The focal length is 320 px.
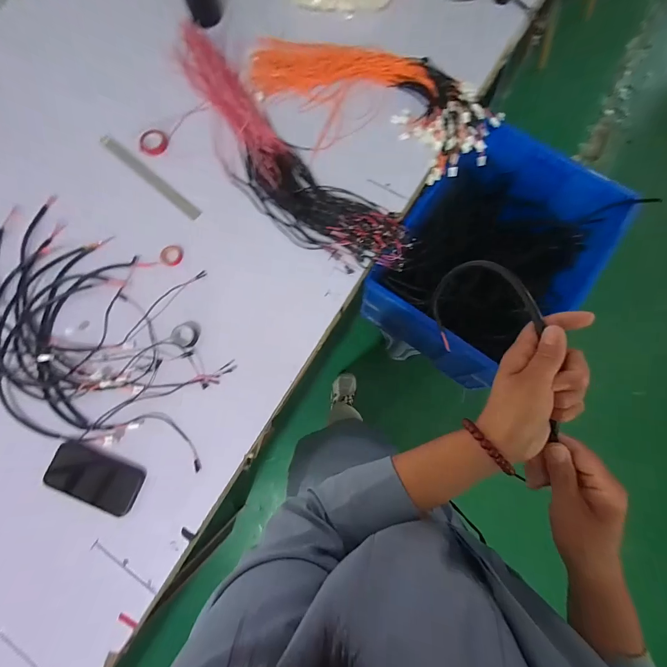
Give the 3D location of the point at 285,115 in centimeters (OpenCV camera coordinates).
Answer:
(-11.1, -50.5, 74.2)

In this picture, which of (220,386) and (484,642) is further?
(220,386)

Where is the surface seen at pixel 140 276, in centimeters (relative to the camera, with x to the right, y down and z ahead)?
(-40.2, -11.9, 66.9)

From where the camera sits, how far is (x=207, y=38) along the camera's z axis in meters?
0.801

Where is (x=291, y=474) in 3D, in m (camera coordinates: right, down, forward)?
(-0.084, 0.283, 0.642)

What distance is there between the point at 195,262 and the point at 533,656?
0.719 m

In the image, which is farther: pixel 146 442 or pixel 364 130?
pixel 364 130

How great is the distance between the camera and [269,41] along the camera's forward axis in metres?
0.804

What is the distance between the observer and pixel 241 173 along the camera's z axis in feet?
2.341

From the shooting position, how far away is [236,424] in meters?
0.693

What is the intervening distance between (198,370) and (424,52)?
1002mm

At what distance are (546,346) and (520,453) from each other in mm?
91

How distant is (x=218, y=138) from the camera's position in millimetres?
739

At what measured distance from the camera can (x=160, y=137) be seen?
0.737 meters

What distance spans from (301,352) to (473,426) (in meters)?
0.539

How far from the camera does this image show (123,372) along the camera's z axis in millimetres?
611

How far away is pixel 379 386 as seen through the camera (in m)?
1.232

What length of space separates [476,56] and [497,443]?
3.483 feet

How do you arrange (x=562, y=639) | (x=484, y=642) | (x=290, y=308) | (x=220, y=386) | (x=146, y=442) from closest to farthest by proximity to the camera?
1. (x=484, y=642)
2. (x=562, y=639)
3. (x=146, y=442)
4. (x=220, y=386)
5. (x=290, y=308)

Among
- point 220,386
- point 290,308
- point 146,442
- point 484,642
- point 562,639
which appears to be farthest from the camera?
point 290,308

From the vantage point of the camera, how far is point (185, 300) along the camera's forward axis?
25.82 inches

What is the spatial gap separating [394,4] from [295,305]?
31.46 inches

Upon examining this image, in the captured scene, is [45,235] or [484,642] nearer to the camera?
[484,642]
